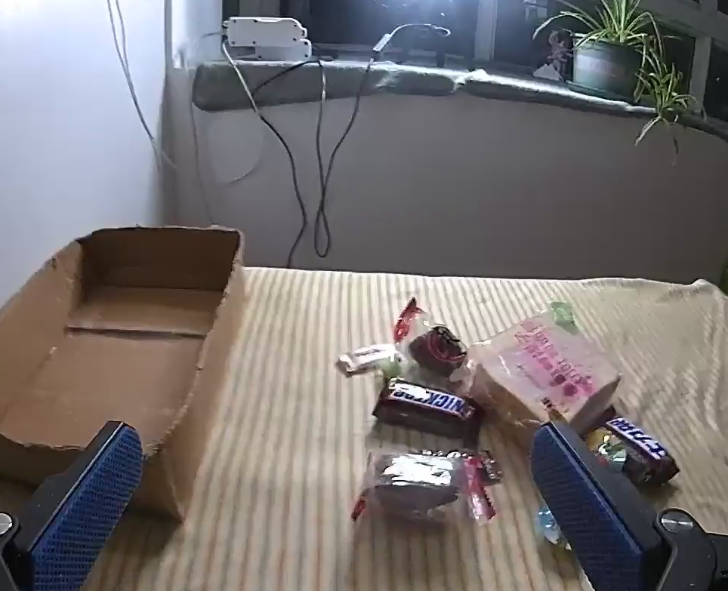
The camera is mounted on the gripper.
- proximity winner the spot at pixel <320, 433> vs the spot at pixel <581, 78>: The spot at pixel <320, 433>.
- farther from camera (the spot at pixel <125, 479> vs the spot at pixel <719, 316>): The spot at pixel <719, 316>.
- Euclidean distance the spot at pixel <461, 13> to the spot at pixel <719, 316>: 122.1 cm.
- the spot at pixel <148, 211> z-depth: 65.3 cm.
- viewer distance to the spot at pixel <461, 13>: 124.4 cm.
